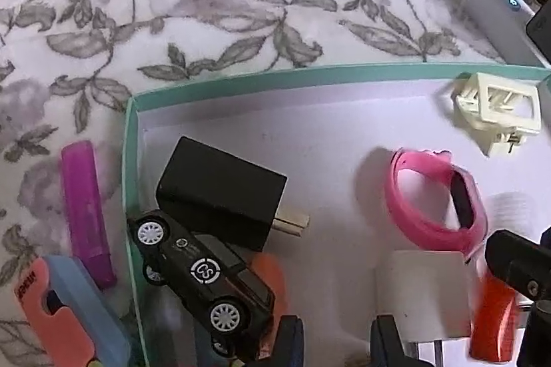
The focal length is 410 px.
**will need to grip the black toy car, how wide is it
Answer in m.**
From the image, the width of the black toy car is estimated at 0.027 m.

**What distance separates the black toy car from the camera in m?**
From the look of it, the black toy car is 0.138 m from the camera.

